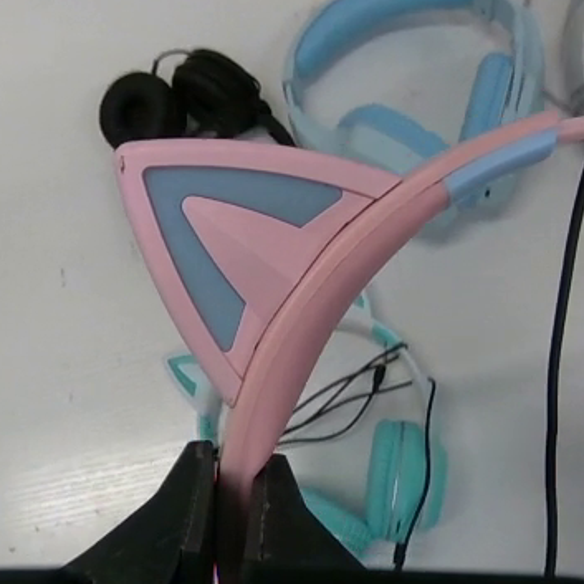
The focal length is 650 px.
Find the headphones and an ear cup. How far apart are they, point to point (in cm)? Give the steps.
Headphones: at (212, 93), depth ≈ 50.6 cm
Ear cup: at (139, 105), depth ≈ 52.0 cm
Gap in the image plane ≈ 6.0 cm
Depth gap = 52.0 − 50.6 = 1.4 cm
Total distance = √(gap in the image plane² + depth gap²) = √(6.0² + 1.4²) = 6.2 cm
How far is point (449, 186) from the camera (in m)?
0.12
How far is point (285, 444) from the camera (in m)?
0.52
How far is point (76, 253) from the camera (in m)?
0.55
